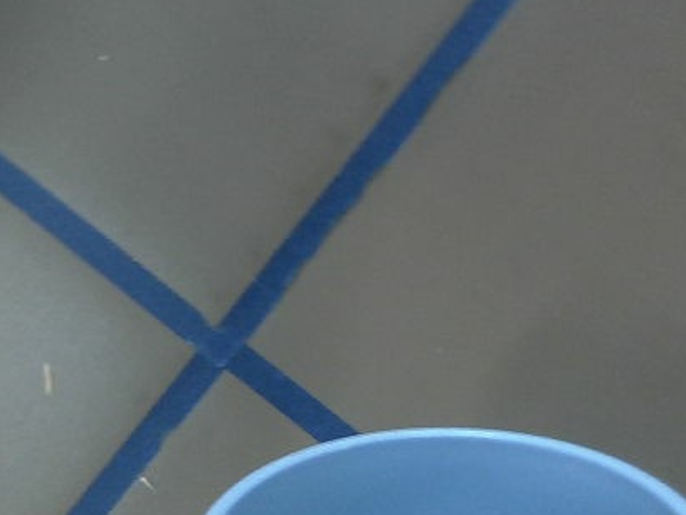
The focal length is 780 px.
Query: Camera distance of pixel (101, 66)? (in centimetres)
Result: 23.5
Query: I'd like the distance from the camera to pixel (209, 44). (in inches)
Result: 9.2
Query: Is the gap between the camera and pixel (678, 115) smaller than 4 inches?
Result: no
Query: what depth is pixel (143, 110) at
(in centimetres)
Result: 23.5
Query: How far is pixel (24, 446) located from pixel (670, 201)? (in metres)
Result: 0.208
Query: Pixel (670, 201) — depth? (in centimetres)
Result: 22.8
